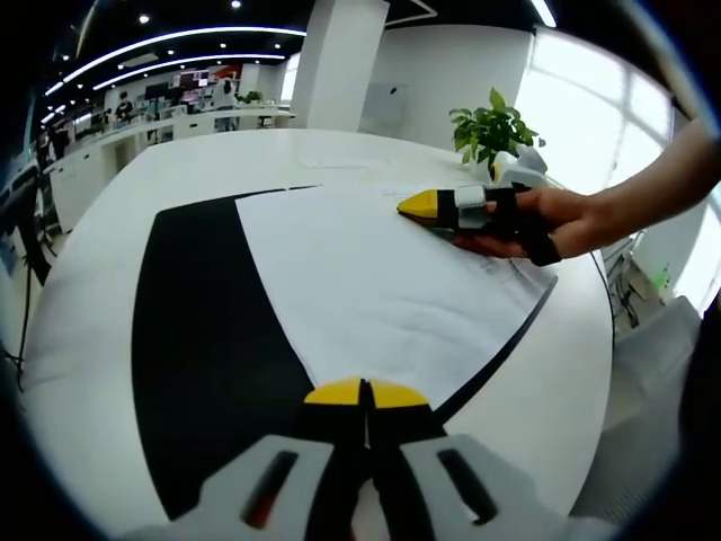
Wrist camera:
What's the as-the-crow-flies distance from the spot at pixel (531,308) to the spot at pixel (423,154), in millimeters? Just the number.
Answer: 837
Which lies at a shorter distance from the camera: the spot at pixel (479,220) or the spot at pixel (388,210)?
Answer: spot at pixel (479,220)
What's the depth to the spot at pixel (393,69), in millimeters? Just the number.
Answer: 2504
